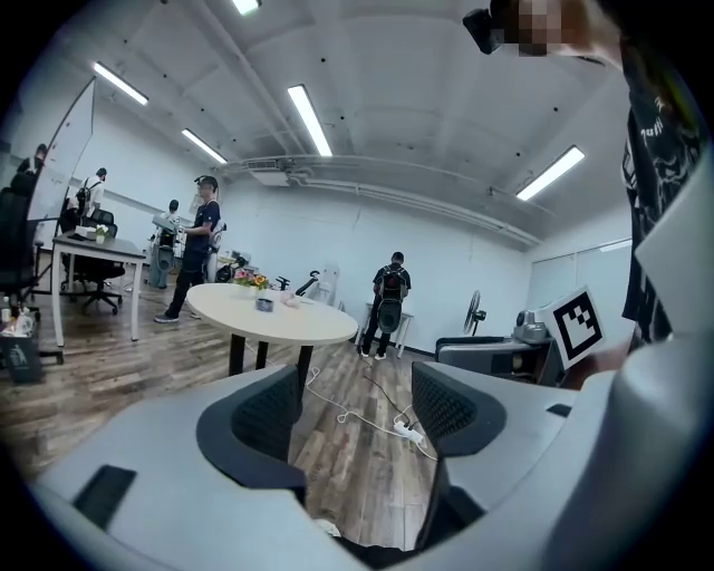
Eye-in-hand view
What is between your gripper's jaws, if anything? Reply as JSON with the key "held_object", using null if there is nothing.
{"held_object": null}
Answer this for the image: pixel column 346, row 271 closer to the camera than the spot at column 266, row 303?
no
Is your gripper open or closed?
My gripper is open, with a clear gap between its jaws.
Pixel column 346, row 271 to pixel column 442, row 292, how far? (Unit: meters) Just the number.
2.05
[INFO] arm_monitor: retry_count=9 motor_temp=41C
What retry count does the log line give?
The log line gives a retry count of 9.
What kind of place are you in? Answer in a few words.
An indoor workspace with white walls
Give the 3D distance separating the spot at column 266, row 303 and pixel column 326, row 177. (Unit: meters) Just the number.
3.79
